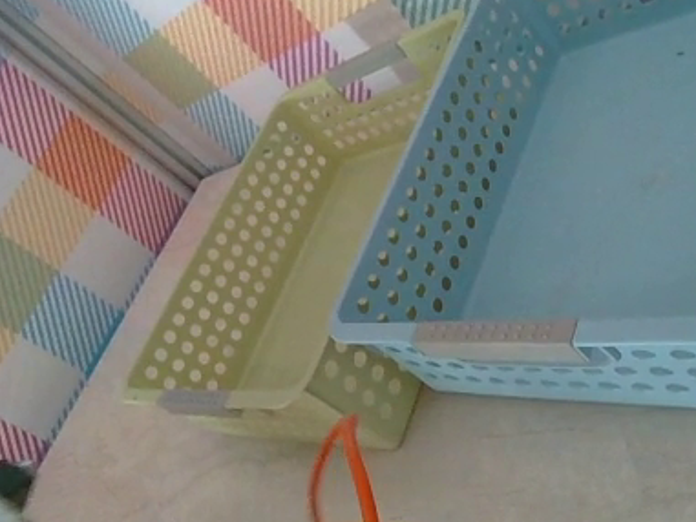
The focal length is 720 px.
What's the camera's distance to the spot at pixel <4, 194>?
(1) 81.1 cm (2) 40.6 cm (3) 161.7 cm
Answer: (1) 81.1 cm
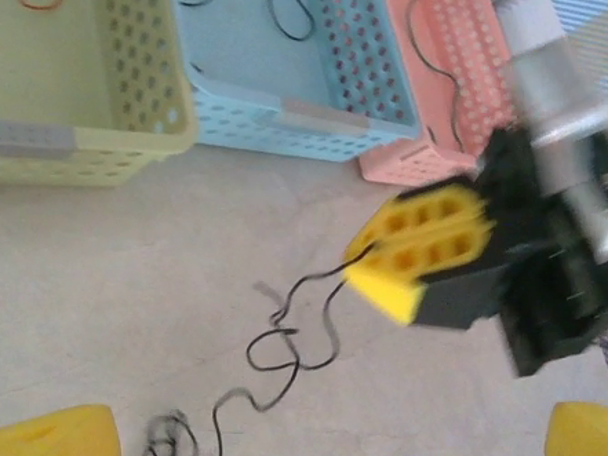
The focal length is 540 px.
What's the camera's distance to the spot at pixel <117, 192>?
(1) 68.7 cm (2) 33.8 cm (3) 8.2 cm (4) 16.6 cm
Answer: (2) 33.8 cm
